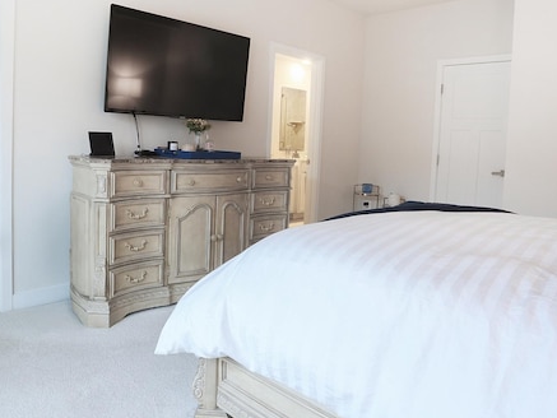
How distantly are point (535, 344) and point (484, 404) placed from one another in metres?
0.17

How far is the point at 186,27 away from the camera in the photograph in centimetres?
355

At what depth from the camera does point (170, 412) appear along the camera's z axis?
78.0 inches

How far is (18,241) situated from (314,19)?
355 cm

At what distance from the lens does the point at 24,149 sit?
2.92 m

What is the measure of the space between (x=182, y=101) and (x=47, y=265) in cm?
152

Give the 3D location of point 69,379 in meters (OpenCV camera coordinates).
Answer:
(-0.96, 0.78, 2.18)

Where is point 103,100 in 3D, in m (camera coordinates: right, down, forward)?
(-1.21, -0.76, 3.26)

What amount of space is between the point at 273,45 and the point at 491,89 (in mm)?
2174

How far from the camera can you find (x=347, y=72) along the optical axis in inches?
218

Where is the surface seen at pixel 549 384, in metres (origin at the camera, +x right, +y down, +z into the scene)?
(0.55, 0.35, 1.06)

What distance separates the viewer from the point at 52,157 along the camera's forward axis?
3066mm

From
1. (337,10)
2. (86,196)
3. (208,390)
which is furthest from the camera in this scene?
(337,10)

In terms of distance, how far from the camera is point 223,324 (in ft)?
5.37

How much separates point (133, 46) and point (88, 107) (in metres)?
0.52

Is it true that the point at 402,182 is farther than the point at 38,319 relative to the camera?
Yes

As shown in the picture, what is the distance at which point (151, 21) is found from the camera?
130 inches

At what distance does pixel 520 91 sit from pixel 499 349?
3.60 meters

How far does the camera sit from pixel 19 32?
282 centimetres

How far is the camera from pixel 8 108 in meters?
2.82

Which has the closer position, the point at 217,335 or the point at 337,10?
the point at 217,335

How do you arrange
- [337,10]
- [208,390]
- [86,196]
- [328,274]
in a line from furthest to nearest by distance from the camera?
[337,10] > [86,196] > [208,390] > [328,274]

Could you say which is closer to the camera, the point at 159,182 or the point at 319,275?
the point at 319,275
